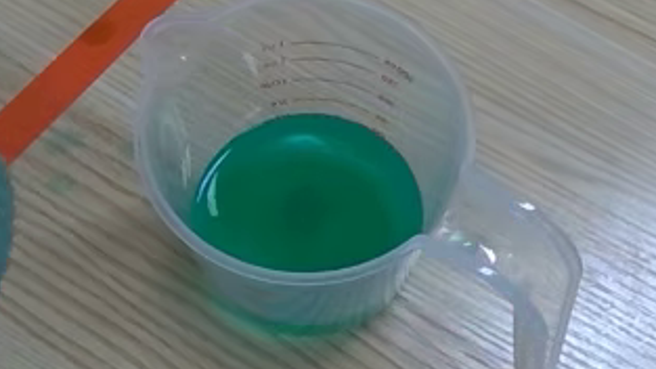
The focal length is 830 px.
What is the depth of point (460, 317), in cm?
29.5
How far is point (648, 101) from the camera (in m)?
0.352
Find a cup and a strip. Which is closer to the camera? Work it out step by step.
Cup: pixel (244, 63), depth ≈ 26.1 cm
Strip: pixel (112, 32), depth ≈ 34.1 cm
Comparison: 26.1 < 34.1
Answer: cup
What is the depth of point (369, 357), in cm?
28.5
